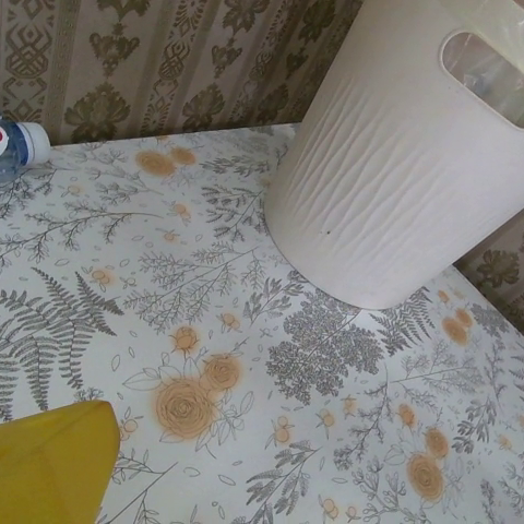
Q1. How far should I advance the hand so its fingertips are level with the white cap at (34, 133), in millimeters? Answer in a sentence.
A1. Only counting the approach direction, the white cap at (34, 133) is forward of the fingertip plane by 274 millimeters.

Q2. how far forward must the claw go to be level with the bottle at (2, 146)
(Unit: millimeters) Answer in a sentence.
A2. In the gripper's forward direction, the gap from the tips to the bottle at (2, 146) measures 241 millimeters.

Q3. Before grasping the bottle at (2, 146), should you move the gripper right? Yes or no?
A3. no

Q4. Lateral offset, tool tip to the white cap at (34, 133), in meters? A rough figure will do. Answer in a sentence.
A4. I need to move sideways to line up with the white cap at (34, 133), and the move is 0.23 meters left.

